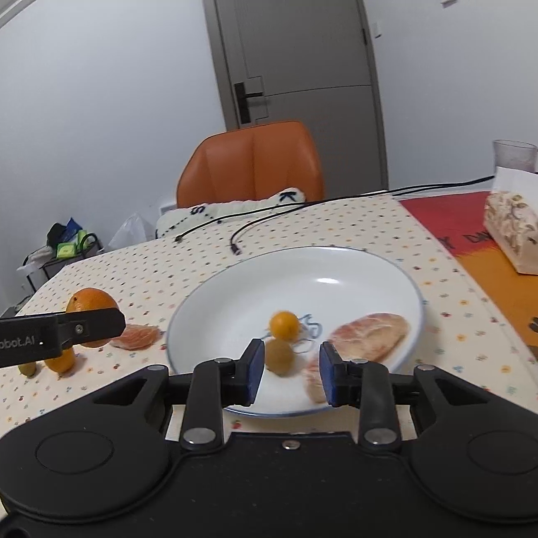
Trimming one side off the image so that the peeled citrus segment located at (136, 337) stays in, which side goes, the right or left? right
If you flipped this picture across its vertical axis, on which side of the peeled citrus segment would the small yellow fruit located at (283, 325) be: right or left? left
